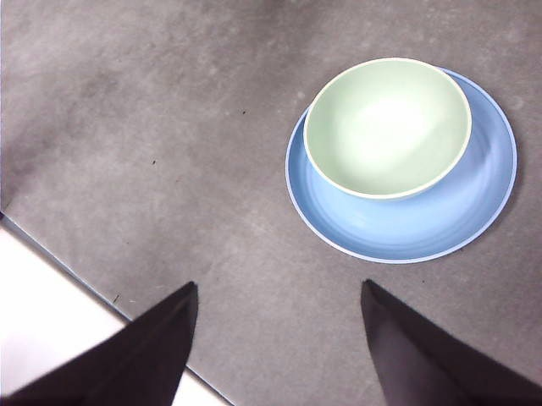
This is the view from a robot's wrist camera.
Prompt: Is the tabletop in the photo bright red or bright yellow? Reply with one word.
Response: Grey

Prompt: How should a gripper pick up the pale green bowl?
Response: Grip its rim gently and lift straight up.

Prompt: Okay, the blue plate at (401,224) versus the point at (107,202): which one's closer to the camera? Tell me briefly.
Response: the blue plate at (401,224)

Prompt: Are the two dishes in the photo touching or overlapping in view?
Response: Yes, they overlap.

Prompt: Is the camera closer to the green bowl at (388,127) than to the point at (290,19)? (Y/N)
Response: Y

